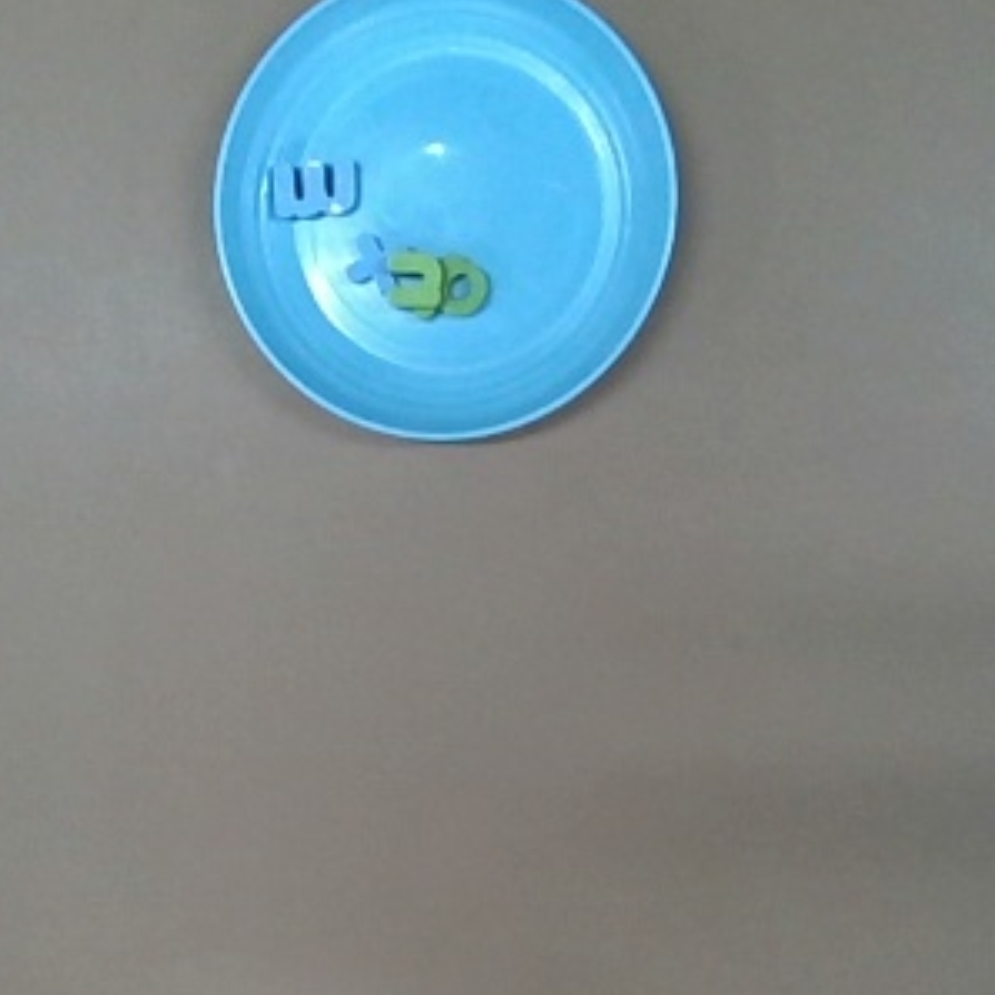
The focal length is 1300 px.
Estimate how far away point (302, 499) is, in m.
0.603
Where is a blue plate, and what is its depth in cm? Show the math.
Pixel: (442, 165)
Edge pixels: (281, 366), (614, 33)
Apparent span = √((614 - 281)² + (366 - 33)²) = 471 px
Physical span ≈ 19.8 cm
Depth = focal length · physical span / apparent span = 1300 · 19.8 / 471 = 54.6 cm
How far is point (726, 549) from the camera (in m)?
0.592
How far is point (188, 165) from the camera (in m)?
0.584
